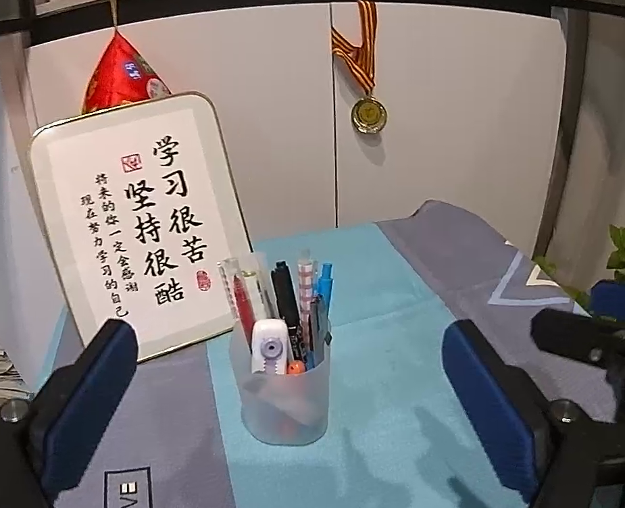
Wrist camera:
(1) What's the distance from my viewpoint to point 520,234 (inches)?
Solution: Close to 37.1 inches.
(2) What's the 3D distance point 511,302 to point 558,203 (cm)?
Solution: My estimate is 66.9 centimetres.
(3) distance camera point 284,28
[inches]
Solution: About 23.2 inches from the camera.
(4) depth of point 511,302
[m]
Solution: It's 0.430 metres away.
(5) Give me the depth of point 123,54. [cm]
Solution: That's 50.8 centimetres.
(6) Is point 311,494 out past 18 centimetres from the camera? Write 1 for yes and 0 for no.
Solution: 1
